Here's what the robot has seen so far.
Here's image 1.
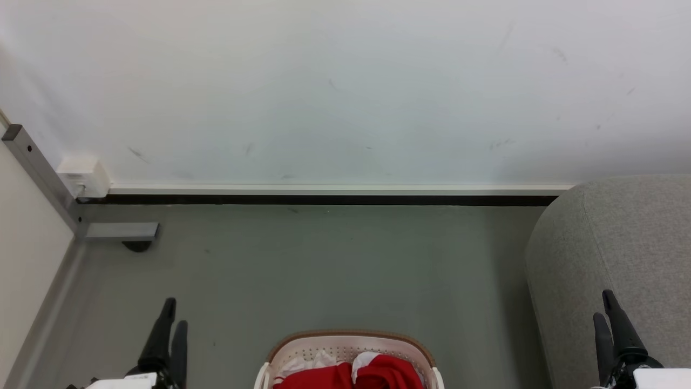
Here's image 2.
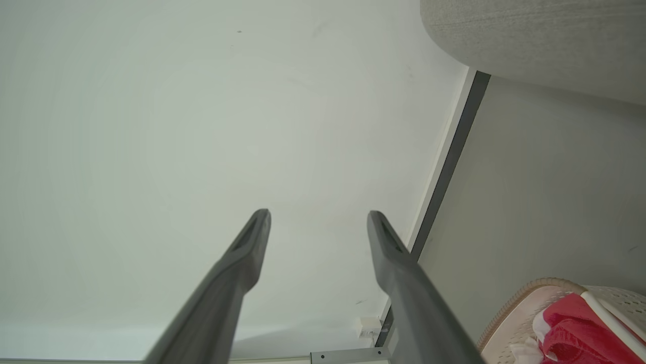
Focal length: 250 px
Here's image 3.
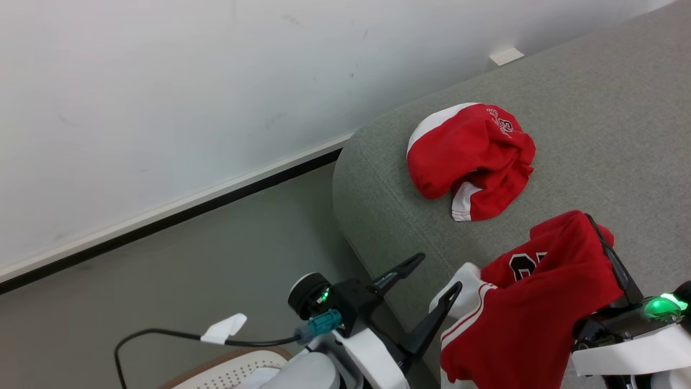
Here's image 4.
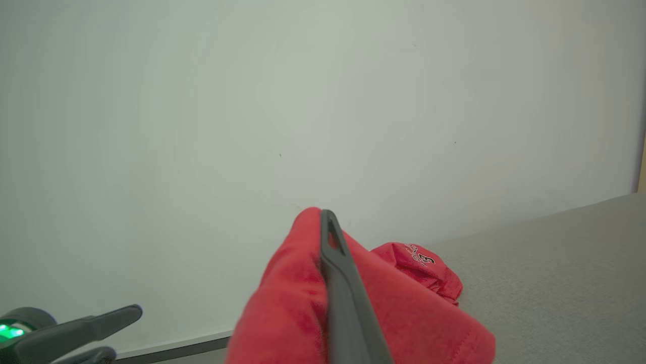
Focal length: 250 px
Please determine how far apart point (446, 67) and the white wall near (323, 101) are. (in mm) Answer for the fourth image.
378
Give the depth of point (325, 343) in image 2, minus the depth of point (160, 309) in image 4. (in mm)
372
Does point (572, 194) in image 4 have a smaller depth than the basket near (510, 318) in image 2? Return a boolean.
False
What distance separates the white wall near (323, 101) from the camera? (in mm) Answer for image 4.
689
